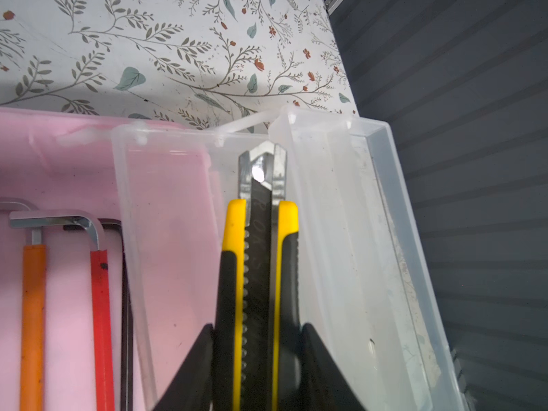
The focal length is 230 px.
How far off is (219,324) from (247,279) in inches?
0.70

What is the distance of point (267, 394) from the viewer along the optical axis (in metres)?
0.069

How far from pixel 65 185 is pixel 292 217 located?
0.188 m

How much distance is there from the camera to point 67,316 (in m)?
0.152

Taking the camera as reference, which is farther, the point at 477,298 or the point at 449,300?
the point at 449,300

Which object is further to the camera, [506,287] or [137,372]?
[506,287]

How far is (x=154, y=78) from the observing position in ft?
0.747

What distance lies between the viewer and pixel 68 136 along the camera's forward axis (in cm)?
12.6

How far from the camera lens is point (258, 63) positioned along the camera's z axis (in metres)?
0.321

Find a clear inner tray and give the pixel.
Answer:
(169, 213)

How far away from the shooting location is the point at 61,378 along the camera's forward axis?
14.5 centimetres

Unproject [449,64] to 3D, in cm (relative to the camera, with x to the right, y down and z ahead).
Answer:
(28.3, -21.6, 39.9)

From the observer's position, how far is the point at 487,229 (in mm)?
406

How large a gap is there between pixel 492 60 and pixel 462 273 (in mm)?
323

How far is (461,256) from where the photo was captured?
1.443 feet

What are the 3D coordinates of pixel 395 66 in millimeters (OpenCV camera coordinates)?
(228, -248, 459)

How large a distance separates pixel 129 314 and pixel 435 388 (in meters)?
0.246

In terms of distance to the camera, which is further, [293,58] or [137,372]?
[293,58]

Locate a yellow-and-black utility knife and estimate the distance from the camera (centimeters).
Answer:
[260, 249], 9.0 centimeters
